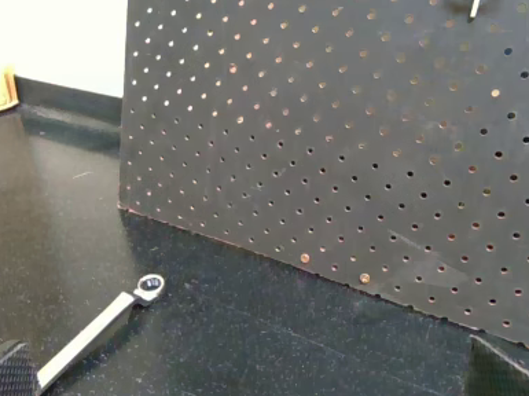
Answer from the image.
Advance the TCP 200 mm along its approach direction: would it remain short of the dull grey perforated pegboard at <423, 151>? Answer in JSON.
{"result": true}
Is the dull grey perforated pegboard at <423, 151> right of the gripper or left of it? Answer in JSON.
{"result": "right"}
